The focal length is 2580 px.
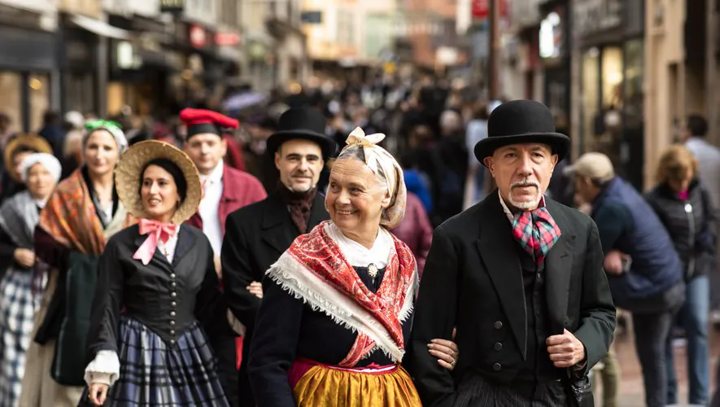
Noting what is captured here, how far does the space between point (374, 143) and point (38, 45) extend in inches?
1423

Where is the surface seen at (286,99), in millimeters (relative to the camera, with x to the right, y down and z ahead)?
(-1569, -2222, 55361)

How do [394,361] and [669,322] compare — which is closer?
[394,361]

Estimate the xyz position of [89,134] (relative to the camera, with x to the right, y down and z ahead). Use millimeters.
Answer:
(-1632, -414, 15567)

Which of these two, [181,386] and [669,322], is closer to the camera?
[181,386]

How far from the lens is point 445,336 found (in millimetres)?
8796

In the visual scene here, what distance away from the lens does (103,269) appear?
40.2 feet

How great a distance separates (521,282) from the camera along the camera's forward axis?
339 inches

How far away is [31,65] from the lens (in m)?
44.1

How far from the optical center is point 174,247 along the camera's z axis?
41.3ft

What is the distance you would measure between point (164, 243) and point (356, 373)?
3816 millimetres

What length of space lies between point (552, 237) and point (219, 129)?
7.14 metres

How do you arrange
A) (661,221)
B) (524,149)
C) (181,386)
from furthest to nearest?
(661,221) → (181,386) → (524,149)

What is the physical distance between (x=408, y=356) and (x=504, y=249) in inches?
26.6

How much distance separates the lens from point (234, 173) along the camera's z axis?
1502cm

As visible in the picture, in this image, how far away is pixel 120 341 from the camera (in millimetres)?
12077

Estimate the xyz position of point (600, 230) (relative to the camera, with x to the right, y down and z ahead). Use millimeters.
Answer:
(1501, 170, 16102)

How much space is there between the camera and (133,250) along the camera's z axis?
12387 mm

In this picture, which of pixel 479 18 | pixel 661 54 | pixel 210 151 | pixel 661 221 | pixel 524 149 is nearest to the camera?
pixel 524 149

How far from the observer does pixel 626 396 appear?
1922 cm

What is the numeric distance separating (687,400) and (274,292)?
10.4m

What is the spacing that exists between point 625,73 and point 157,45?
23.5m
